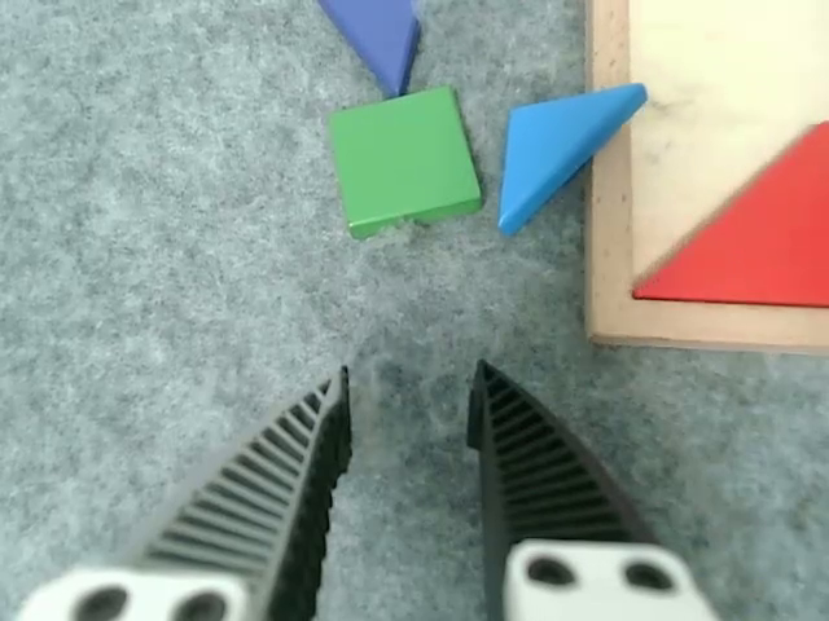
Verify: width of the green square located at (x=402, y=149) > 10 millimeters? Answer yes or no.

Yes

